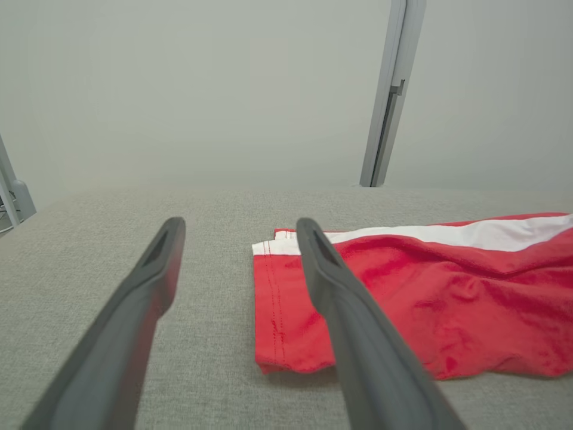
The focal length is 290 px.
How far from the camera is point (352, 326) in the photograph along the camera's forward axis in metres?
0.069

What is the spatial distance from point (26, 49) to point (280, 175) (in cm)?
68.7

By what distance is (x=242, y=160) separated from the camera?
764mm

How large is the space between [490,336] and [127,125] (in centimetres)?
79.1

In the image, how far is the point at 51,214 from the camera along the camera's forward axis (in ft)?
1.300

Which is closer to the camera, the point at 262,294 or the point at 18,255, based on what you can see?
the point at 262,294

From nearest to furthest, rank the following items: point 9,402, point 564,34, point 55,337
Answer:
1. point 9,402
2. point 55,337
3. point 564,34

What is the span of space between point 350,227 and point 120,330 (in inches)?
12.76

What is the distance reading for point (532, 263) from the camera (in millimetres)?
259

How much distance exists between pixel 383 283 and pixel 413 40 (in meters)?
0.618

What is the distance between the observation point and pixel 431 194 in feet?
1.563

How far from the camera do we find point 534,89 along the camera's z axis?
28.23 inches

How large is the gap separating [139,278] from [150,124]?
741 millimetres

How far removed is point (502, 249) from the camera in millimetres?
278

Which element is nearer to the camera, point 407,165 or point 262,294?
point 262,294

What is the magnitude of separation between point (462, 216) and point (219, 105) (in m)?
0.549

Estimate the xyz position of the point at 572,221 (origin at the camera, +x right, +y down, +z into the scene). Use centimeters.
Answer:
(25.1, 0.6, 28.0)

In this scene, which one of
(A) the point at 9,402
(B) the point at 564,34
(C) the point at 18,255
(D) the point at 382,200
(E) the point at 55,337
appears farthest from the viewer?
(B) the point at 564,34

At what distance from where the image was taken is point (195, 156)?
75.2 centimetres

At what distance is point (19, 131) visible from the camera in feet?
2.252

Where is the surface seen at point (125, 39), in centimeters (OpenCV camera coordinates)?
(-36.0, -39.6, 60.2)

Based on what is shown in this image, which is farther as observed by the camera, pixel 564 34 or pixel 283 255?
pixel 564 34

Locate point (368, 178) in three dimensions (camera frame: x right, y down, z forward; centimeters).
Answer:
(21.6, -9.8, 81.4)
